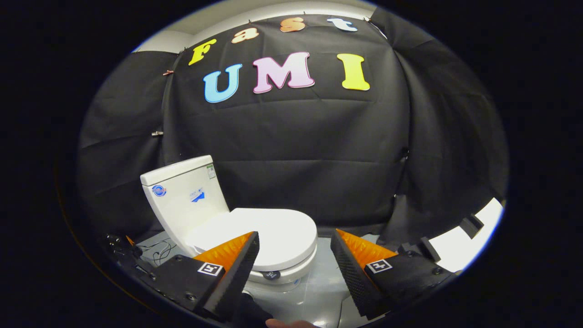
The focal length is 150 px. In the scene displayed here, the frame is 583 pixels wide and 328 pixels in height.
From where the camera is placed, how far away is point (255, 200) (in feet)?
3.159

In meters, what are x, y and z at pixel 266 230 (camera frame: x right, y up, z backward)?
(-0.092, -0.220, -0.432)

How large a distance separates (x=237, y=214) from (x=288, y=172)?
0.414 m

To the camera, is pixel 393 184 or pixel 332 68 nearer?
pixel 332 68

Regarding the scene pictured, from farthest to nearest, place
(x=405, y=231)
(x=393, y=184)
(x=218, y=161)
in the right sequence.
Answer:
(x=218, y=161), (x=393, y=184), (x=405, y=231)

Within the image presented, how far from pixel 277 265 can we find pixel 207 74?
139.2 centimetres

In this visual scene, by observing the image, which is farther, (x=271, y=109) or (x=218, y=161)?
(x=218, y=161)

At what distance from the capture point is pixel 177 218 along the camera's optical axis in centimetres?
39.8

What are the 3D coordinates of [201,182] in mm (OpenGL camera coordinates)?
(-396, -62, -543)

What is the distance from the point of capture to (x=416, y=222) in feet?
1.855

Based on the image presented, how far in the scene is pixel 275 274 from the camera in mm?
274

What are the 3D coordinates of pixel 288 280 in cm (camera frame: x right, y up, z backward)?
(-1.9, -34.9, -30.2)

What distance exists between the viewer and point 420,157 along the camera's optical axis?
622 millimetres

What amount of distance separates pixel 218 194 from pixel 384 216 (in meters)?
1.033

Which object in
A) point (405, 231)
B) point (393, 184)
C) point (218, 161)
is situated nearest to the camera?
point (405, 231)

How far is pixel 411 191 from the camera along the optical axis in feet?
2.289

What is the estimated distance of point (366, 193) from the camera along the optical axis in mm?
828

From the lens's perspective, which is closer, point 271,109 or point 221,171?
point 271,109

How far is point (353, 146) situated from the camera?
0.764 m

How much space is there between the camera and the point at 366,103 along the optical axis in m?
0.682

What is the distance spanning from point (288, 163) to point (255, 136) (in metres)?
0.270

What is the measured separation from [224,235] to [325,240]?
65.9 cm

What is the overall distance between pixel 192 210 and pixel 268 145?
56.6 centimetres
